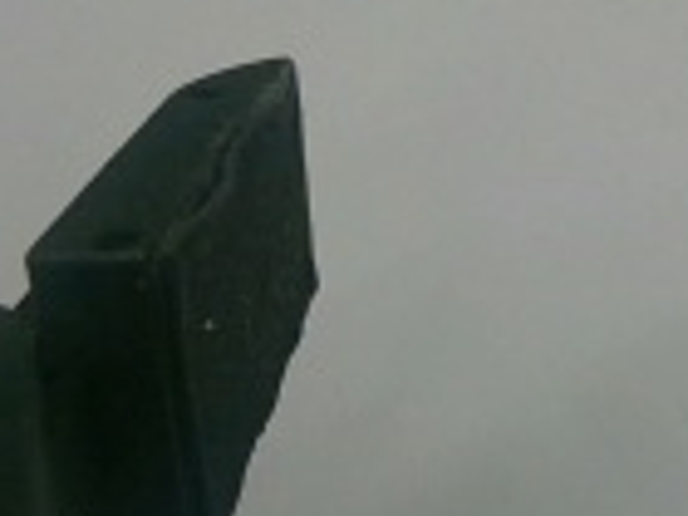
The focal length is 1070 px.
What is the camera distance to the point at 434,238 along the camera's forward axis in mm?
208

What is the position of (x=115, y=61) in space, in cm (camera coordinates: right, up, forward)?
(-4.9, 4.4, 24.5)

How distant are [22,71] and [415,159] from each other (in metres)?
0.089

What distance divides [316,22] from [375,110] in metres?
0.032

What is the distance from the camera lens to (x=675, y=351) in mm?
188

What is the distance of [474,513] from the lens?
0.172 m

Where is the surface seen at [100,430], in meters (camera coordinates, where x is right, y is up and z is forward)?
(-0.017, -0.012, 0.081)

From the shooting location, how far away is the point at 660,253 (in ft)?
0.663

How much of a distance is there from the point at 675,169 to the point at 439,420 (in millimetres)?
77

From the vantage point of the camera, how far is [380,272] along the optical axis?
203mm

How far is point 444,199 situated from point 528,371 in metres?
0.043

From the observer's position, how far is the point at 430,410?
0.605 ft

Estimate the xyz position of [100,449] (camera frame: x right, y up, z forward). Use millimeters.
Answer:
(-17, -14, 82)

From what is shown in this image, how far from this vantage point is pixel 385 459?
7.07 inches

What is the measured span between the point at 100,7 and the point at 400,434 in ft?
0.438

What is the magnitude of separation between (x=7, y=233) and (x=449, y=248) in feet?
0.272

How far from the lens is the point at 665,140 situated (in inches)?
8.69

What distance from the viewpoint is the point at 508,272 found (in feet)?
0.662
